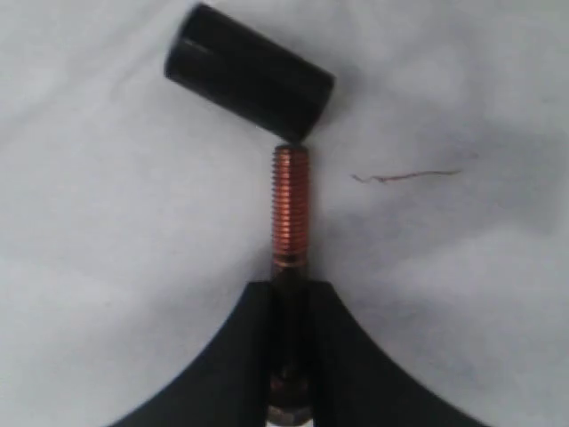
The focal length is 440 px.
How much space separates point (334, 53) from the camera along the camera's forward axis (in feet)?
0.338

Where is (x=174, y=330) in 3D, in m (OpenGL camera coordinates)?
(-0.031, -0.038, -0.123)

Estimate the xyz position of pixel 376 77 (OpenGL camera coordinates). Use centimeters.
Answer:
(2.2, 2.8, -10.5)

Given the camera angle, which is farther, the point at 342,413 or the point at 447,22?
the point at 447,22

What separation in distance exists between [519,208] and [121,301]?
0.357 feet

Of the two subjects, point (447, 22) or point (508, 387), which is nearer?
point (447, 22)

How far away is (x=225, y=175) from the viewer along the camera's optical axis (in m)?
0.111

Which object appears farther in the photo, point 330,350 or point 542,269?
point 542,269

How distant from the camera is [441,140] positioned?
0.110m

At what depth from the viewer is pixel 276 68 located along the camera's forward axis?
9.1 cm

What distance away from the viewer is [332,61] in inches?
4.07

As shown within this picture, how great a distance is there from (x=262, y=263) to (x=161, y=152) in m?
0.039

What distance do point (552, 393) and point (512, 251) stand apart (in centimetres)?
5.2

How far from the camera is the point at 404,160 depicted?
11.1 cm

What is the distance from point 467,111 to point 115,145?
86 millimetres

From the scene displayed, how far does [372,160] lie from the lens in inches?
4.37

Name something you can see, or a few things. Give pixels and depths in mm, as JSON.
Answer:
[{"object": "white tabletop", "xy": [462, 294], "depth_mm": 124}, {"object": "black sleeve", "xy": [250, 72], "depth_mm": 90}, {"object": "copper-coloured bolt", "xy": [291, 205], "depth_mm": 106}]

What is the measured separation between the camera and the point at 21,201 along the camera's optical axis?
110 millimetres
